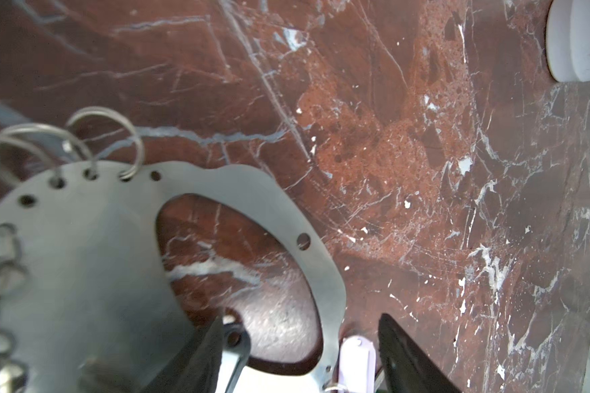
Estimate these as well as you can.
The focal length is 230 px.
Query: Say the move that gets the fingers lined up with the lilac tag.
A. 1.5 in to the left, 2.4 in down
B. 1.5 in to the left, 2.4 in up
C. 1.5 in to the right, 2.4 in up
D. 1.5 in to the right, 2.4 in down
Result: D. 1.5 in to the right, 2.4 in down
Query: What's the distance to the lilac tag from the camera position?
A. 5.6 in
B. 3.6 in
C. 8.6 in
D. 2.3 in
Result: A. 5.6 in
